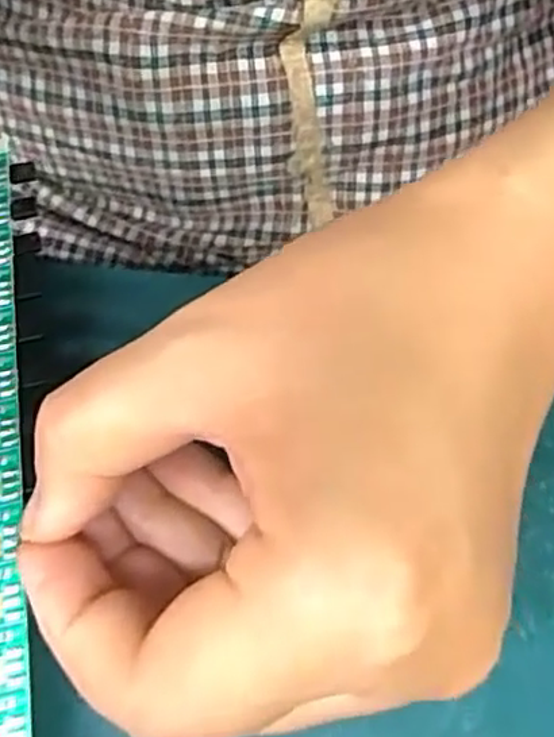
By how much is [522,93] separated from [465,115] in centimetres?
3.0

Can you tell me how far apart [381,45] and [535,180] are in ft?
0.455

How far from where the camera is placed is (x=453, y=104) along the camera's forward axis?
0.286 meters

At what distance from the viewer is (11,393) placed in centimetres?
19.3

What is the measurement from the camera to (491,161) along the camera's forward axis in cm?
15.6

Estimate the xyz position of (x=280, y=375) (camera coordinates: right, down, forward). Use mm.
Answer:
(0, 0, 140)

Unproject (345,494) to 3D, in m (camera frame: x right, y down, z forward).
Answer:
(0.010, 0.017, 0.126)

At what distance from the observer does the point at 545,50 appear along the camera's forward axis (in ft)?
0.975

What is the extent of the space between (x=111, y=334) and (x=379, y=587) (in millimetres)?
116

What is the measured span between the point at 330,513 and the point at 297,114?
0.182 metres

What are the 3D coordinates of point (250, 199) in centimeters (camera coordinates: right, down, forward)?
(-1.1, -7.1, 31.0)

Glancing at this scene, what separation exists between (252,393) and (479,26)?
0.198m

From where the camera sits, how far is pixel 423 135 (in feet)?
0.950

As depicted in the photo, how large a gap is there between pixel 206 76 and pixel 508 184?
0.492 ft

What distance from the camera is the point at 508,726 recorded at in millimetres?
191

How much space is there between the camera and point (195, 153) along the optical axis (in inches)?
11.20

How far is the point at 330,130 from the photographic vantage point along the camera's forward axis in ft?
0.914

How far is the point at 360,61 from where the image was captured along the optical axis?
0.867 feet
